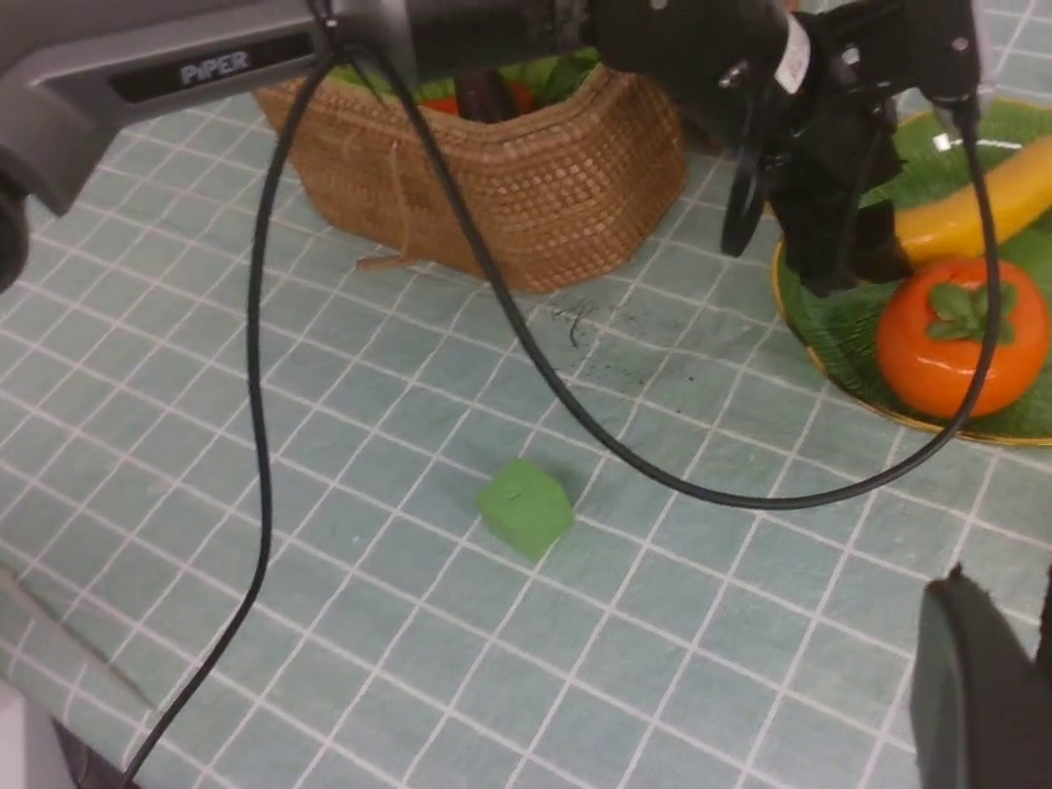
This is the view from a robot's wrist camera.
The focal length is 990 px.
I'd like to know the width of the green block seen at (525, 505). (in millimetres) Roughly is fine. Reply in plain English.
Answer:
Something like 47 mm.
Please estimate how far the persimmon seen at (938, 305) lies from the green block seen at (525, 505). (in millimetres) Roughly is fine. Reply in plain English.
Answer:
Estimated: 230 mm.
